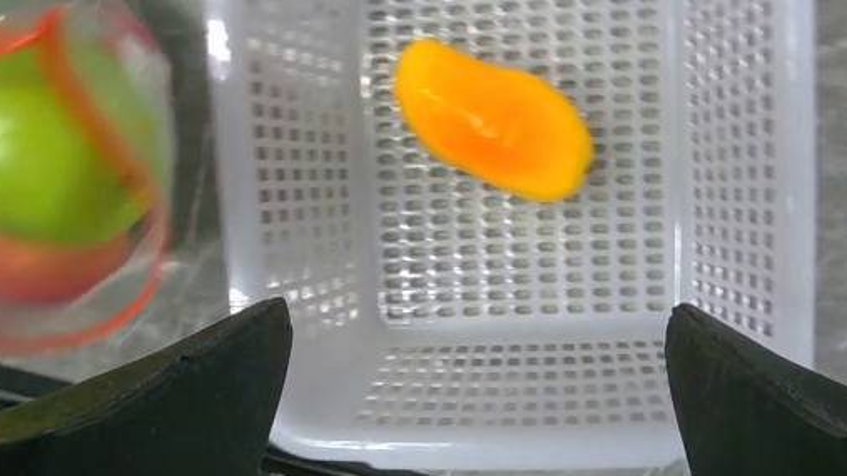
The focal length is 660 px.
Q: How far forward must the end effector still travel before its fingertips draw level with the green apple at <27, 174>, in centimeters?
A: 7.6 centimeters
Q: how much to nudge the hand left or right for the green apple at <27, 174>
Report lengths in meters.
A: left by 0.155 meters
